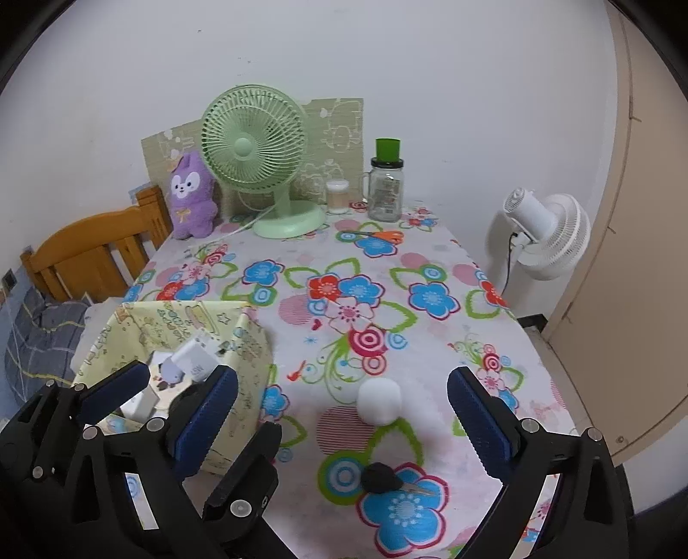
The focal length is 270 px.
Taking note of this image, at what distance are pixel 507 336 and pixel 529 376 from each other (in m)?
0.071

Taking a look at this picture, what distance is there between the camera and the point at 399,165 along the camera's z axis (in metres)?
0.500

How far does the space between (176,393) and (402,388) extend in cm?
26.4

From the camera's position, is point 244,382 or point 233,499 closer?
point 233,499

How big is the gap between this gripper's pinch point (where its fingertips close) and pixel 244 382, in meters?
0.133

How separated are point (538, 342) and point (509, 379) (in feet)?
4.075

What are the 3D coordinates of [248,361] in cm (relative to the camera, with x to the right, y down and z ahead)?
(-8.7, 6.2, 23.1)

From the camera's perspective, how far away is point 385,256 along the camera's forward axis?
18.58 inches

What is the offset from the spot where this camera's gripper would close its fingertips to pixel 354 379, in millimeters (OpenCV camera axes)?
(13, 59, 162)

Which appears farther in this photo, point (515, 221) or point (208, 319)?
point (515, 221)

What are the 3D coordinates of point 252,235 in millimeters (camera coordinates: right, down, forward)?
(-200, -132, 565)

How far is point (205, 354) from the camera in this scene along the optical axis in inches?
9.96

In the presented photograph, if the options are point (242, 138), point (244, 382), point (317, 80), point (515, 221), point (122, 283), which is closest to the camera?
point (244, 382)

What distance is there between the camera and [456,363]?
29.7 centimetres

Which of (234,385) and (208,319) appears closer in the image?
(234,385)

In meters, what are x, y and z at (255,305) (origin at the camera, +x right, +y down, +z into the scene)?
(-0.130, 0.016, 0.389)

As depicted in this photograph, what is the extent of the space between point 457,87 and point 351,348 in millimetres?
690

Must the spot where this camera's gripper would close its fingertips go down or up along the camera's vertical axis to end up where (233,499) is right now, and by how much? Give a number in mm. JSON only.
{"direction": "down", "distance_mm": 31}

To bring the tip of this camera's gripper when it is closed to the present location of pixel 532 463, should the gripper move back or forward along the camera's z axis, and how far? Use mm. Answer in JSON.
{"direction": "back", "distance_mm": 82}

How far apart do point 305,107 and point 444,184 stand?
1.419 feet

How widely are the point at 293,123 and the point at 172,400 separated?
438 mm

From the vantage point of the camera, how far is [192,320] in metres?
0.262

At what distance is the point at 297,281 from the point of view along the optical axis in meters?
0.431

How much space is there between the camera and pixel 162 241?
630 mm

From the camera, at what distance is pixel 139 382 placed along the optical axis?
11.7cm

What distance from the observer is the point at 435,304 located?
37.5 centimetres

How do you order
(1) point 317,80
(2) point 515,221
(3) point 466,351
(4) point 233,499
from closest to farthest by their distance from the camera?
1. (4) point 233,499
2. (3) point 466,351
3. (1) point 317,80
4. (2) point 515,221
